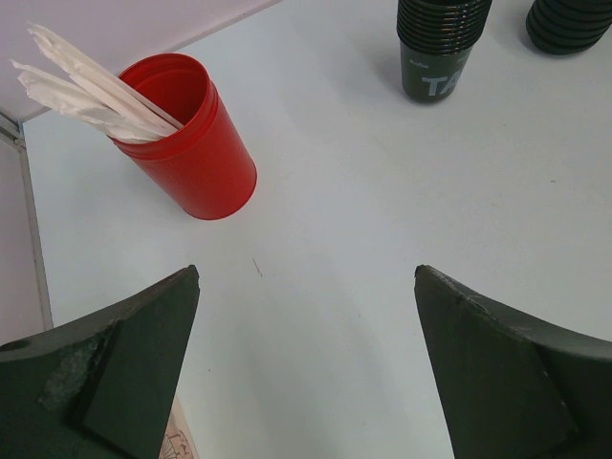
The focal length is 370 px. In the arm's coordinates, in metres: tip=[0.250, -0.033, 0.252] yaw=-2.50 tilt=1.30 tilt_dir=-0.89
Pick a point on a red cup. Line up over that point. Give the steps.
Red cup: at (203, 164)
Going straight down, the gripper lands at: (348, 348)
Offset right in the image ≈ -0.122 m
Offset up in the image ≈ 0.159 m
Image right, in the arm's axes = (cos(yaw), sin(yaw)) = (cos(-2.50), sin(-2.50)) = (-0.801, -0.598)
Image up, in the arm's axes = (-sin(yaw), cos(yaw)) = (0.598, -0.801)
Move = offset right * image right + offset up * image up = -0.122 * (-0.801, -0.598) + 0.159 * (0.598, -0.801) = (0.193, -0.054) m
Goal = tip + move = (0.250, -0.033) + (0.193, -0.054) = (0.443, -0.087) m
Length of the move = sqrt(0.193^2 + (-0.054)^2) = 0.200 m
Lined up before moving (within 0.02 m)? 0.200 >= 0.02, so no
